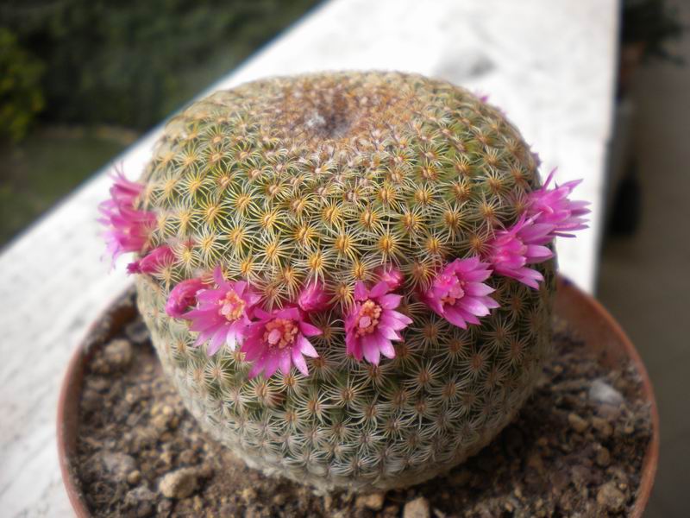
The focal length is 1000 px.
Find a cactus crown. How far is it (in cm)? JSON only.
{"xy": [346, 273], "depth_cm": 20.3}
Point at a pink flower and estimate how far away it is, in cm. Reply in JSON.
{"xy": [125, 218], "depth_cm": 22.3}
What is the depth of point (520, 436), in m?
0.261
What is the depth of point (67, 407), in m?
0.269
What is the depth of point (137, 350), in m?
0.295
